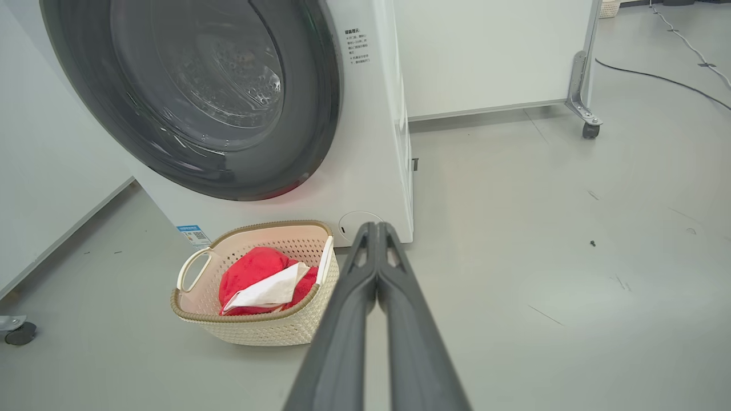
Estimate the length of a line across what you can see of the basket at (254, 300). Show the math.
Actual size ~ 23.1 cm
Endpoints: (254, 225), (254, 345)
Apparent size = 345 - 225 = 120 px
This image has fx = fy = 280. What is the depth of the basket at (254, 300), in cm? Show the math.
Distance from the camera = focal length * actual size / apparent size = 280 * 23.1 / 120 = 53.9 cm
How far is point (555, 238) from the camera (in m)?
0.579
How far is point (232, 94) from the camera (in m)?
0.483
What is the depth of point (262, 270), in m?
0.503
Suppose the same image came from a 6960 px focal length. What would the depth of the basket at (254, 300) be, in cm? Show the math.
Distance from the camera = focal length * actual size / apparent size = 6960 * 23.1 / 120 = 1339.8 cm
